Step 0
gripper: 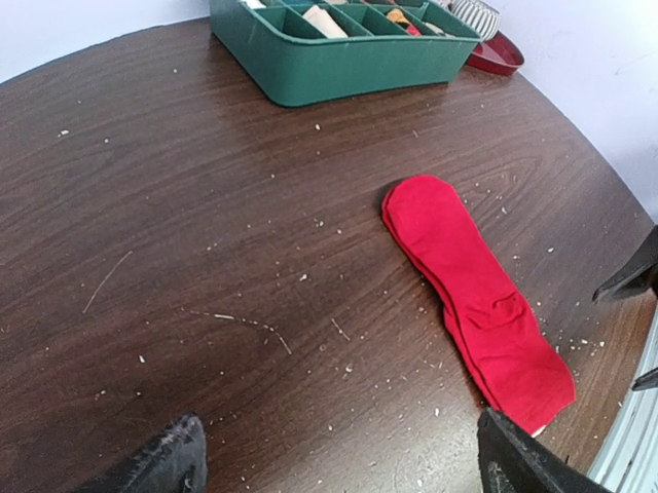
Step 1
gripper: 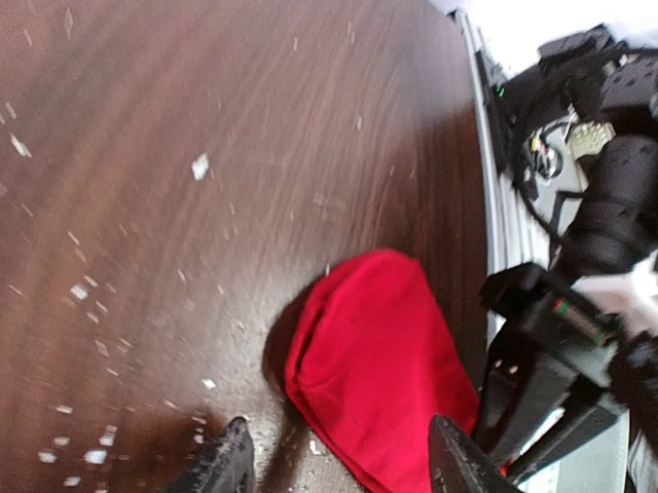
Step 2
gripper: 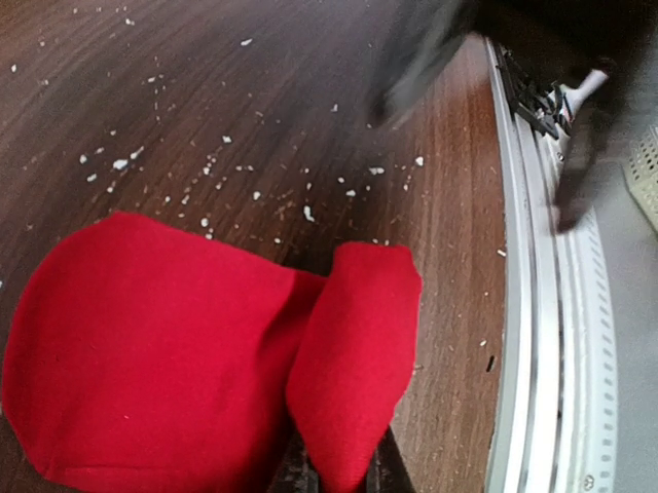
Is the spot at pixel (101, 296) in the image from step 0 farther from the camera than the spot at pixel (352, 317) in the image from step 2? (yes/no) Yes.
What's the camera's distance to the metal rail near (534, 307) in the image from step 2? 0.176 m.
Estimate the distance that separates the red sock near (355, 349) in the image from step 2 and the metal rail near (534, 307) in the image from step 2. 0.144 m.
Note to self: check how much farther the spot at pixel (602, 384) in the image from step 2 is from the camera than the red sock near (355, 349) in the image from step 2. 0.097 m.
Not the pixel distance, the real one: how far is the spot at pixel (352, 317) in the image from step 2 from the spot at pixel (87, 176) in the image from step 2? 0.105 m.
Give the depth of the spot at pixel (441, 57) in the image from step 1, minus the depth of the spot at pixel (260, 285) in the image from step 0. 0.055 m.
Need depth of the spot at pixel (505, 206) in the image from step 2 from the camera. 0.201 m.
